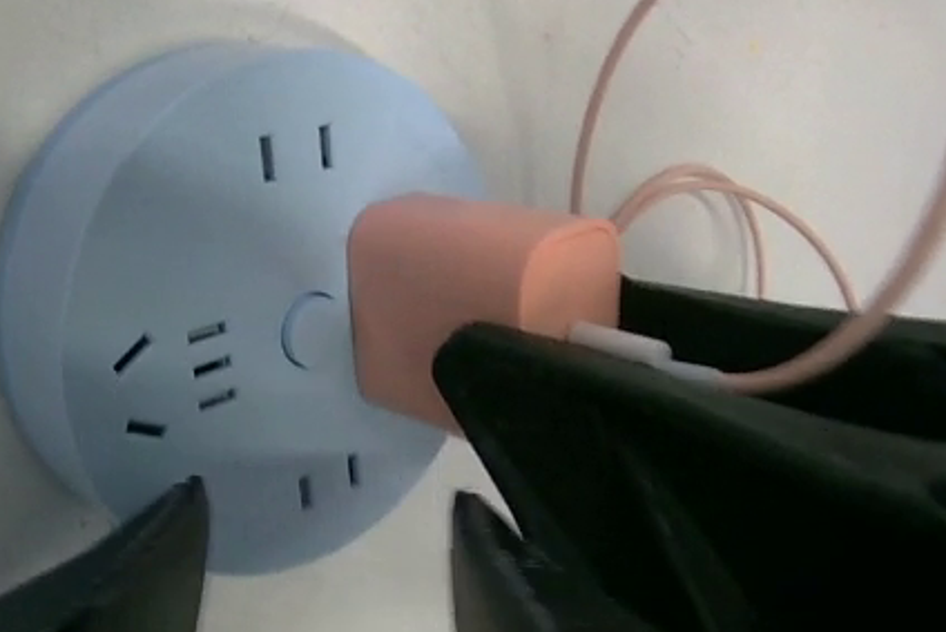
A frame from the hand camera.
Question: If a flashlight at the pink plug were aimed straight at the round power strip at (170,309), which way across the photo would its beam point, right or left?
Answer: Left.

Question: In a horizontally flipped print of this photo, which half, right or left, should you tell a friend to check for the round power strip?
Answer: Right.

